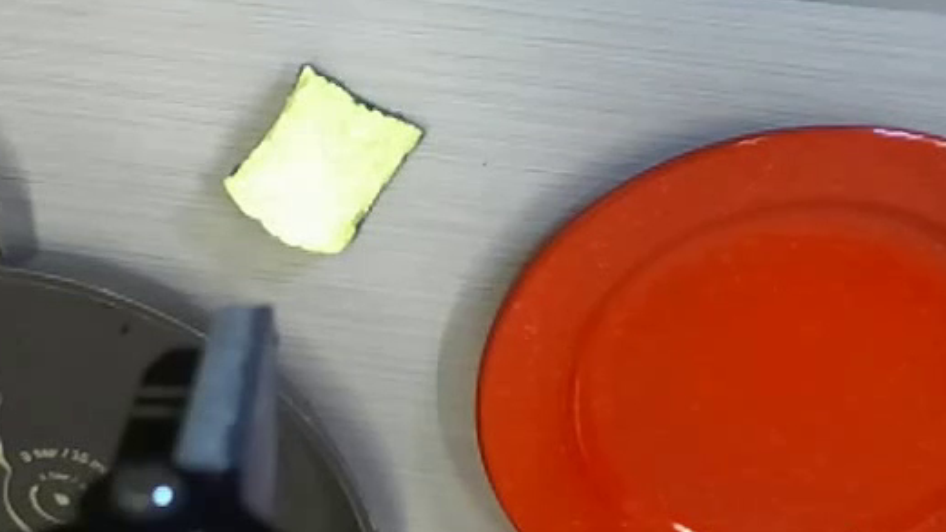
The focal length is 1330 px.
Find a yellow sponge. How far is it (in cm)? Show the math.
Pixel: (311, 177)
Edges: (273, 233), (361, 104)
Size in the image = √((361 - 273)² + (233 - 104)²) = 156 px
True size ≈ 6.3 cm
Depth = focal length · true size / size in the image = 1330 · 6.3 / 156 = 53.7 cm
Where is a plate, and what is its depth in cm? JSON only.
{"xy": [747, 349], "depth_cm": 54.4}
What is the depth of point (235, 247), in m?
0.557
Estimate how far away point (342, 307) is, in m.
0.564
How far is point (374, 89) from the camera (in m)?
0.516
